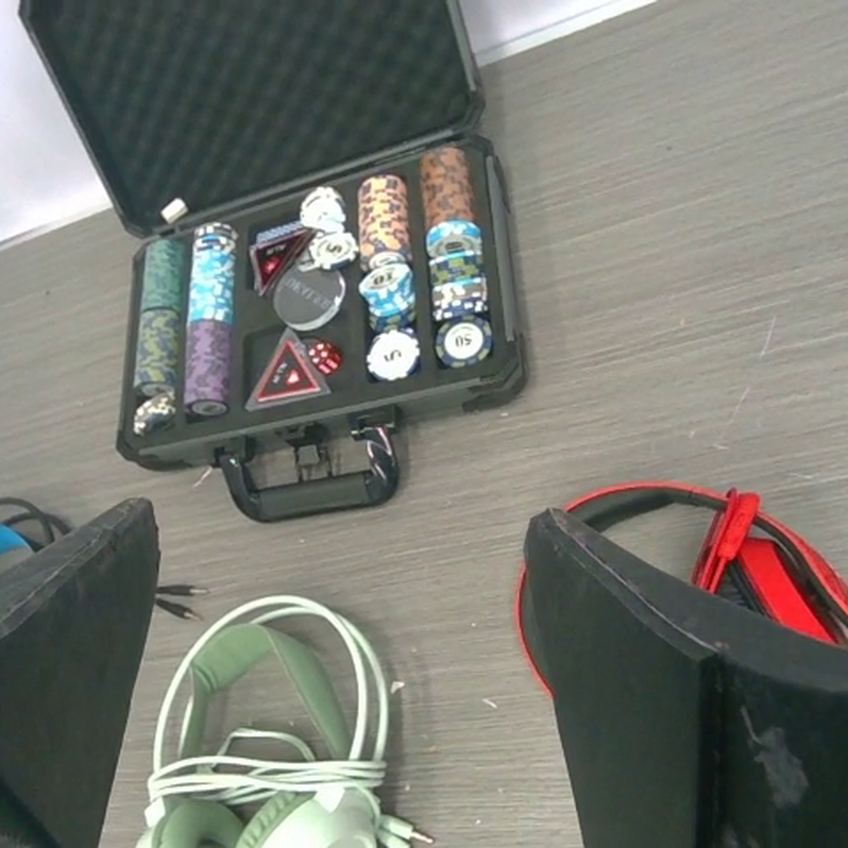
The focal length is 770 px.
how far left or right do the fingers have to go to be in line with the mint-green headphones located at [318, 813] -> Left by 1.7 cm.
How far is the red headphones located at [772, 573] from the end effector fingertips? -> 31.9 cm.
How far is the mint-green headphones located at [318, 813] in front of your fingers, counting only the gripper's forward direction? -> 3.1 cm.
